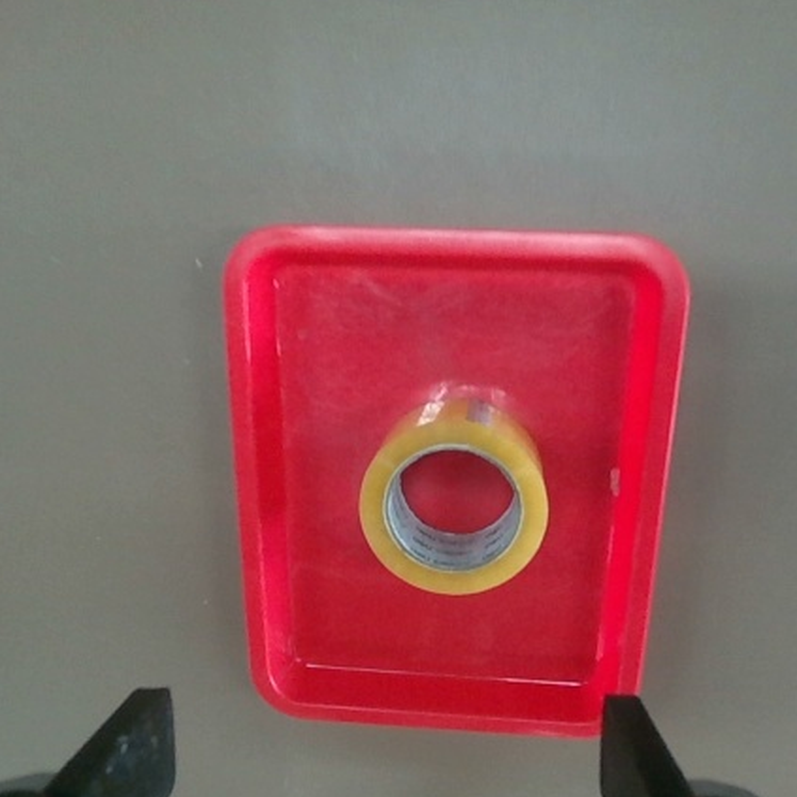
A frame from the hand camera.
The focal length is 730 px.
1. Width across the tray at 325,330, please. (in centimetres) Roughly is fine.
Width-wise, the tray at 325,330 comes in at 27 centimetres.
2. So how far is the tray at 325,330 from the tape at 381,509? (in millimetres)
Taking depth into account, the tray at 325,330 and the tape at 381,509 are 118 millimetres apart.
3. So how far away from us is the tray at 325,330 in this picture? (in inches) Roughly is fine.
Looking through the camera, the tray at 325,330 is about 18 inches away.
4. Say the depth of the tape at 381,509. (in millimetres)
The tape at 381,509 has a depth from the camera of 435 millimetres.
